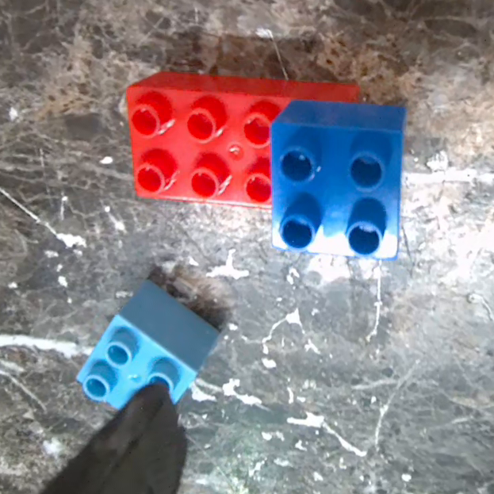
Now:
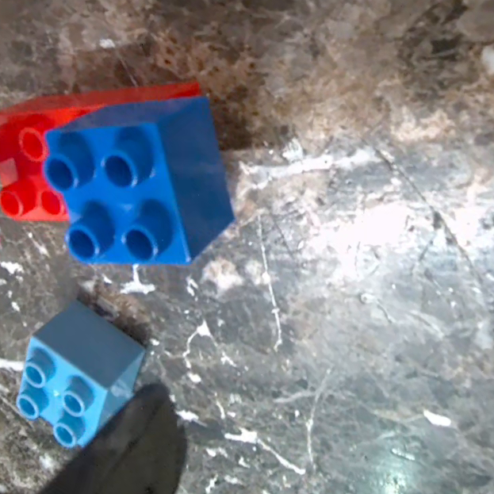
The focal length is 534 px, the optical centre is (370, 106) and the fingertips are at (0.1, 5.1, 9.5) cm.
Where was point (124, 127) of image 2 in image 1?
[367, 130]
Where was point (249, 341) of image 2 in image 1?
[341, 330]
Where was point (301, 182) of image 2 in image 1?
[439, 190]
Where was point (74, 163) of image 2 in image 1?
[313, 157]
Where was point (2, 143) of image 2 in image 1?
[157, 118]
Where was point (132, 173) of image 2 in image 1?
[380, 175]
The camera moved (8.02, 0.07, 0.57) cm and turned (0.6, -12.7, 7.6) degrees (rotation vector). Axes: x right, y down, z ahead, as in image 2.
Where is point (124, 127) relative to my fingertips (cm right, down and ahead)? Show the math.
Match in image 1: (367, 130)
Lens distortion: small
Without the rotation = (367, 130) rotated by (-0.6, 12.7, -7.6) degrees = (491, 128)
Parallax in x = 491 − 124 = 367 px
Pixels from centre = 491 − 370 = 121 px
Depth = (focal length × move right − pixels from centre × move ahead) / parallax = (534 × 8.02 − 121 × 0.57) / 367 = (4282.68 − 68.97) / 367 = 4213.71 / 367 = 11.5 cm
Right of the camera = (x − centre x) × depth / focal length = (124 − 370) × 11.5 / 534 = -5.3 cm
Down from the camera = (y − centre y) × depth / focal length = (127 − 106) × 11.5 / 534 = 0.5 cm
Offset = (right, down, depth) − fingertips = (-5.3, 0.5, 11.5) − (0.1, 5.1, 9.5) = (-5.4, -4.6, 2.0) cm
Is that point where the fingertips would close? no
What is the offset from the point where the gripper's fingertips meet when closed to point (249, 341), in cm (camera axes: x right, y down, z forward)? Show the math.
Match in image 1: (341, 330)
Lens distortion: small
Without the rotation = (341, 330) rotated by (-0.6, 12.7, -7.6) degrees = (491, 335)
Parallax in x = 491 − 249 = 242 px
Pixels from centre = 491 − 370 = 121 px
Depth = (focal length × move right − pixels from centre × move ahead) / parallax = (534 × 8.02 − 121 × 0.57) / 242 = (4282.68 − 68.97) / 242 = 4213.71 / 242 = 17.4 cm
Right of the camera ≈ -4.0 cm
Down from the camera ≈ 7.1 cm
Offset = (right, down, depth) − fingertips = (-4.0, 7.1, 17.4) − (0.1, 5.1, 9.5) = (-4.1, 2.0, 7.9) cm
Is that point where the fingertips would close? no
